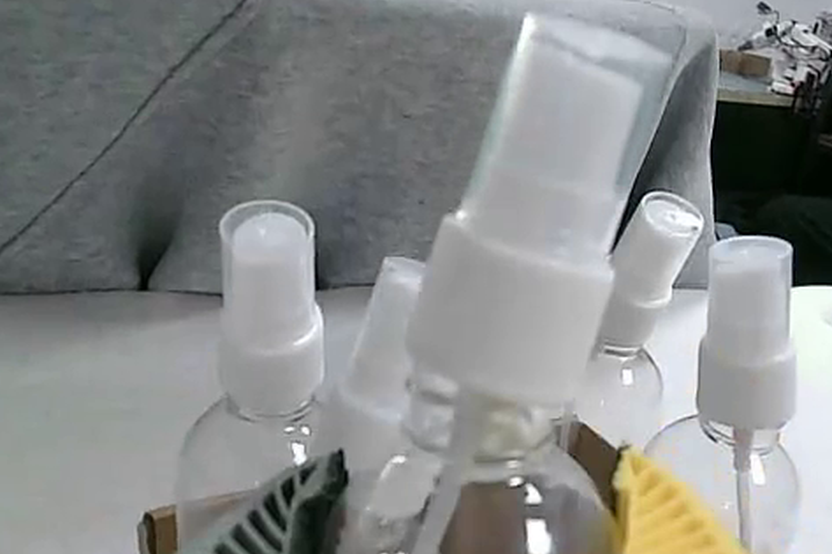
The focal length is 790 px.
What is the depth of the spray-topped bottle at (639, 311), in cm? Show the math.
Actual size ≈ 7.4 cm
Opposite edges: (612, 443), (665, 192)
Size in pixels = √((665 − 612)² + (443 − 192)²) = 257 px
Depth = focal length × actual size / size in pixels = 790 × 7.4 / 257 = 22.7 cm
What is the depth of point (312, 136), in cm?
31.3
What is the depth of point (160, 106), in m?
0.281
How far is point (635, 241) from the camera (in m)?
0.206
